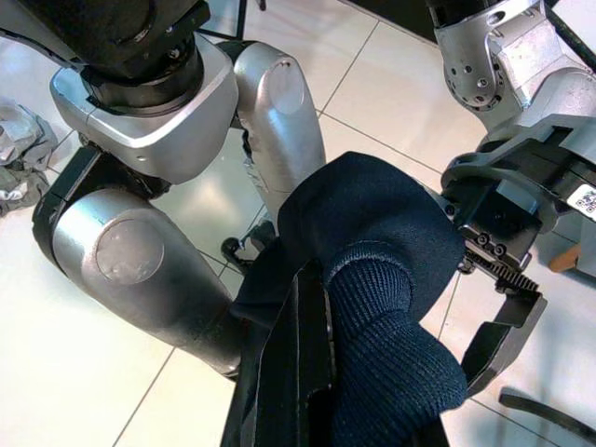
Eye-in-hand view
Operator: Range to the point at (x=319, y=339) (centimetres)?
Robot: 7.0 centimetres
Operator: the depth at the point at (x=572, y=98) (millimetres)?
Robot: 224 millimetres
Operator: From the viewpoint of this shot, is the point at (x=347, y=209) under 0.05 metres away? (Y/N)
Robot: N
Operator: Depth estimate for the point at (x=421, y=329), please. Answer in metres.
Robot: 0.072 metres
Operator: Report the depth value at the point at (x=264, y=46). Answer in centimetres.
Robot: 35.4 centimetres
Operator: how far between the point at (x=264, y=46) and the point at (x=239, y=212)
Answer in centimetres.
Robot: 62.5 centimetres
